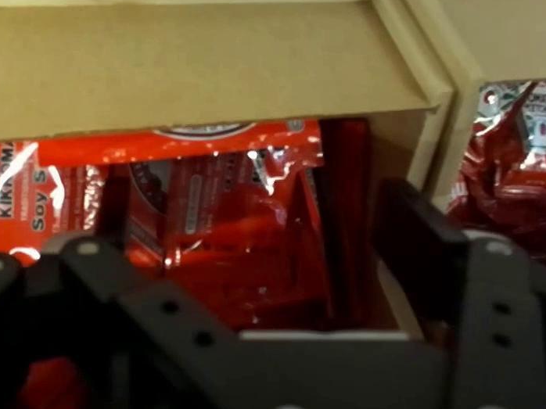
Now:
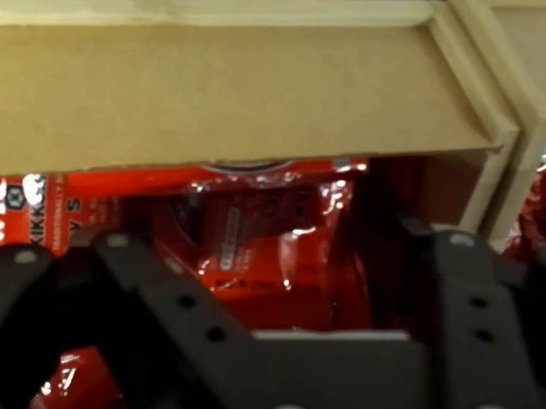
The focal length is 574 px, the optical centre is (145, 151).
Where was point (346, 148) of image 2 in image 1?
[294, 111]
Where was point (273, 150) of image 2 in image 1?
[225, 115]
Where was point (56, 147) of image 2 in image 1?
[23, 116]
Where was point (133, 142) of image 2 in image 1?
[95, 110]
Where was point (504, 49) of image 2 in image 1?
[439, 18]
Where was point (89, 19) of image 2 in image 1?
[52, 1]
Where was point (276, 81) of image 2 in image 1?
[228, 53]
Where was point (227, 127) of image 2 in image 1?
[182, 95]
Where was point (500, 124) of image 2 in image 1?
[435, 86]
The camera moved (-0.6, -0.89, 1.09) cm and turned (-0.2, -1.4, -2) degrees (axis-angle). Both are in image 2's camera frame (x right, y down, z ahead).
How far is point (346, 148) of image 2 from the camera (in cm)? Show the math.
Match in image 1: (294, 111)
Lens distortion: small
Corrected for the turn = (294, 111) rotated by (0.2, 1.4, 2) degrees = (310, 114)
Disparity in x = 310 - 346 = -36 px
Pixels from centre = 310 - 145 = 165 px
Depth = (focal length · move right - pixels from centre · move ahead) / disparity = (574 · (-0.6) - 165 · 1.09) / (-36) = (-344.4 - 179.85) / (-36) = -524.25 / (-36) = 14.6 cm
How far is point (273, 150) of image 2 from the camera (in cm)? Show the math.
Match in image 1: (225, 115)
Lens distortion: small
Corrected for the turn = (225, 115) rotated by (0.2, 1.4, 2) degrees = (241, 116)
Disparity in y = 116 - 150 = -34 px
Pixels from centre = 116 - 151 = -35 px
Depth = (focal length · move down - pixels from centre · move ahead) / disparity = (574 · (-0.89) - (-35) · 1.09) / (-34) = (-510.86 - (-38.15)) / (-34) = -472.71 / (-34) = 13.9 cm
